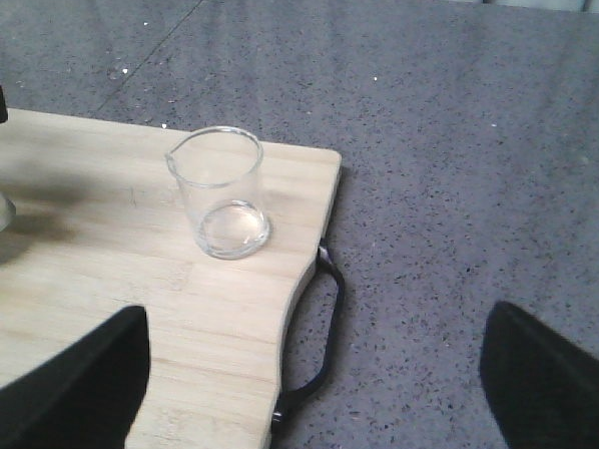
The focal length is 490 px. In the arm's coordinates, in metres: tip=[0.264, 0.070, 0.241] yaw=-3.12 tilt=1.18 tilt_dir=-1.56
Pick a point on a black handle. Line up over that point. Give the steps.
Black handle: at (290, 400)
Going straight down, the gripper lands: below the picture
Error right in the picture ≈ -0.014 m
Error up in the picture ≈ 0.040 m
Picture right, in the arm's axes = (cos(yaw), sin(yaw)) = (cos(-3.12), sin(-3.12)) = (-1.000, -0.022)
Picture up, in the arm's axes = (-sin(yaw), cos(yaw)) = (0.022, -1.000)
Move = error right × picture right + error up × picture up = -0.014 × (-1.000, -0.022) + 0.040 × (0.022, -1.000) = (0.015, -0.040) m
Goal = tip + move = (0.264, 0.070) + (0.015, -0.040) = (0.279, 0.030) m
Distance to move = √(0.015² + (-0.040)²) = 0.043 m
Already lined up (within 0.02 m)? 0.043 ≥ 0.02, so no
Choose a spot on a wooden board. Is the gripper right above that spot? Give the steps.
Wooden board: at (96, 243)
Going straight down, the gripper lands: below the picture
Error right in the picture ≈ -0.128 m
Error up in the picture ≈ 0.134 m
Picture right, in the arm's axes = (cos(yaw), sin(yaw)) = (cos(-3.12), sin(-3.12)) = (-1.000, -0.022)
Picture up, in the arm's axes = (-sin(yaw), cos(yaw)) = (0.022, -1.000)
Move = error right × picture right + error up × picture up = -0.128 × (-1.000, -0.022) + 0.134 × (0.022, -1.000) = (0.131, -0.131) m
Goal = tip + move = (0.264, 0.070) + (0.131, -0.131) = (0.395, -0.061) m
Distance to move = √(0.131² + (-0.131)²) = 0.185 m
Lined up (within 0.02 m)? 0.185 ≥ 0.02, so no
